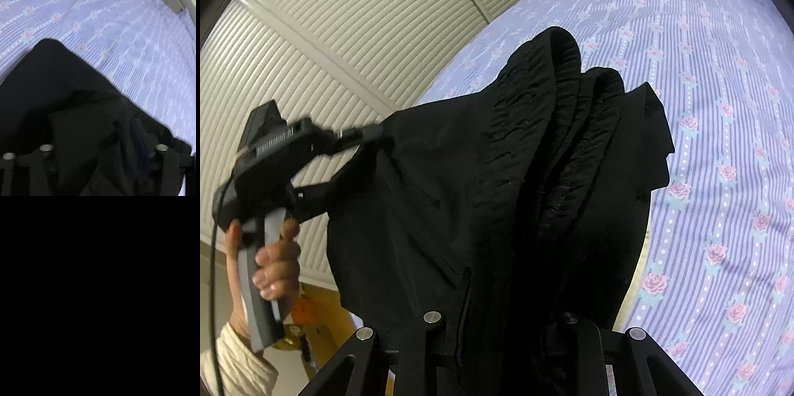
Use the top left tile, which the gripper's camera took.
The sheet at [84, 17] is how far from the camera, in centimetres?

28.0 cm

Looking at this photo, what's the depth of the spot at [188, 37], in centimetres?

105.5 cm

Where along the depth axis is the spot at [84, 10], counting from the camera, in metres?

0.287 m

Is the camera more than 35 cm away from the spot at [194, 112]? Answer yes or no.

yes

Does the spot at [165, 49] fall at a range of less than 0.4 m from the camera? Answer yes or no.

no

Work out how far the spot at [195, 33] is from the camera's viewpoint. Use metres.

1.169 m

